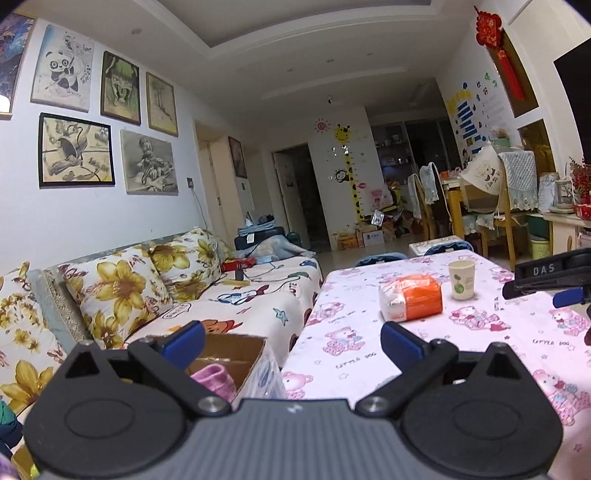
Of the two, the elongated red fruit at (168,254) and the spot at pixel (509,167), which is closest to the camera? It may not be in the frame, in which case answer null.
null
